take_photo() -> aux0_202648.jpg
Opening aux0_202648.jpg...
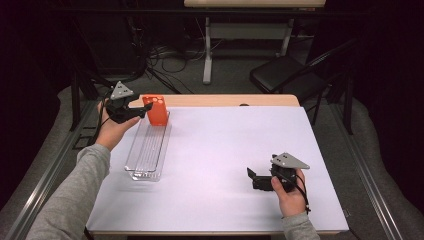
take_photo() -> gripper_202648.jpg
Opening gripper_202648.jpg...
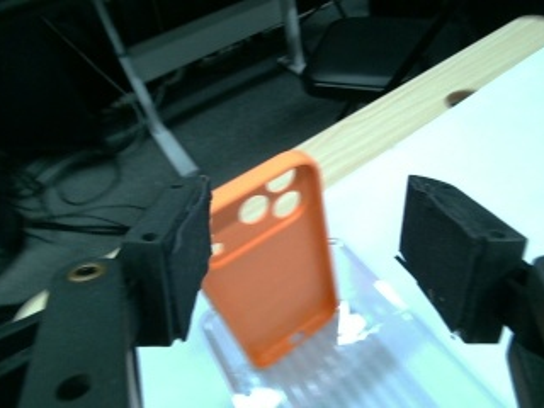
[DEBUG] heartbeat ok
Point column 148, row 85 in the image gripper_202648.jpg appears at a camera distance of 163.8 centimeters.
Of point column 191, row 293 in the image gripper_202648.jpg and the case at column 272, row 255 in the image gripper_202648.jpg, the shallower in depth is point column 191, row 293 in the image gripper_202648.jpg.
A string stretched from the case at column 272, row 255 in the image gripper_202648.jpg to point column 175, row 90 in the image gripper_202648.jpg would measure 184.7 centimeters.
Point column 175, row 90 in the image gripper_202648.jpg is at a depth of 188.3 centimeters.
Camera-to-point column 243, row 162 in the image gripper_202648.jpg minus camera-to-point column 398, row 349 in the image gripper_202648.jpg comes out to 116.7 centimeters.
